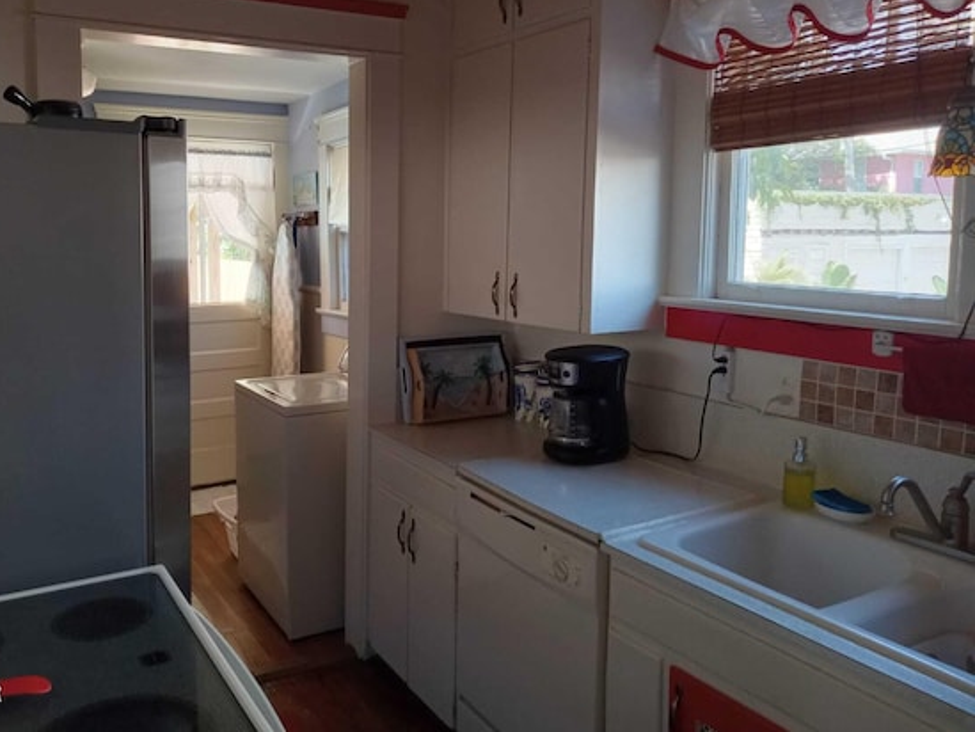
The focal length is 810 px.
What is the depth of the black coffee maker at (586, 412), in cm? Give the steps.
Opposite edges: (586, 344), (586, 464)
Actual size ≈ 31.4 cm
Size in pixels = 464 - 344 = 120 px
Depth = focal length × actual size / size in pixels = 810 × 31.4 / 120 = 211.9 cm
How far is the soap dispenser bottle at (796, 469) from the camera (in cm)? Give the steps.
Opposite edges: (800, 436), (797, 510)
Actual size ≈ 16.6 cm
Size in pixels = √((800 - 797)² + (510 - 436)²) = 74 px
Depth = focal length × actual size / size in pixels = 810 × 16.6 / 74 = 181.7 cm
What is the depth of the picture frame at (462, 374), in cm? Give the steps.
Opposite edges: (400, 379), (510, 379)
Actual size ≈ 36.8 cm
Size in pixels = 510 - 400 = 110 px
Depth = focal length × actual size / size in pixels = 810 × 36.8 / 110 = 271.0 cm
